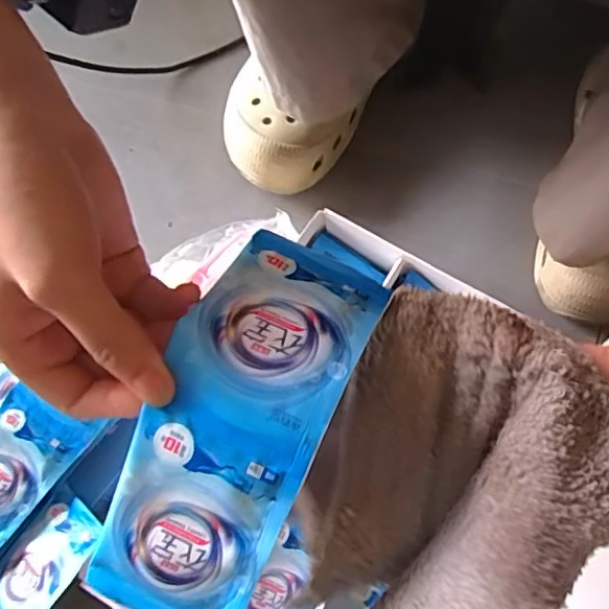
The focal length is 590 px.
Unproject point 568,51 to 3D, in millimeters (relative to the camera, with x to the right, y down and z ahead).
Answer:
(218, -207, 487)

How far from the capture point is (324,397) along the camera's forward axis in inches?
8.21

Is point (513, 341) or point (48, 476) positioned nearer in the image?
point (513, 341)

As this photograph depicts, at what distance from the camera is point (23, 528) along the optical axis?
39.6 cm

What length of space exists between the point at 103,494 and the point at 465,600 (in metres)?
0.284

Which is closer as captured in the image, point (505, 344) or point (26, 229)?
point (26, 229)

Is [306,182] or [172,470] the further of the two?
[306,182]

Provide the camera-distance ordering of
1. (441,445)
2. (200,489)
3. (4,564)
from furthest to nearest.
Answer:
(4,564) > (441,445) > (200,489)

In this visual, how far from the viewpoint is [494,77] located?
50.7 centimetres

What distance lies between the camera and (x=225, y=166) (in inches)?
20.07

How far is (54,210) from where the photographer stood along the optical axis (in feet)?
0.667

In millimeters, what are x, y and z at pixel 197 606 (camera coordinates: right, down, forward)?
(-41, 116, 225)

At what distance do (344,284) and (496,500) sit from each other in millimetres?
105

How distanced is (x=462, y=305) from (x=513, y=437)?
6.0 cm

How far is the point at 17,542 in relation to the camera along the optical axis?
397mm

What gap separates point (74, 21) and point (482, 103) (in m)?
0.357

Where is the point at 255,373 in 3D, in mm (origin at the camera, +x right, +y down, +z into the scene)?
(-17, 25, 211)

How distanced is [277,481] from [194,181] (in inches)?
13.58

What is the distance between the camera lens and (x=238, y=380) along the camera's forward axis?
21.3cm

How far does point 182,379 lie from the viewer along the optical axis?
220 mm

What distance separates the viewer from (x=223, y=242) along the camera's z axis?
46.1 centimetres

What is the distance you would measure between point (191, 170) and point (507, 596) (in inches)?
16.15

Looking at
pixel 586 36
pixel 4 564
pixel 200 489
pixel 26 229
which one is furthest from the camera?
pixel 586 36
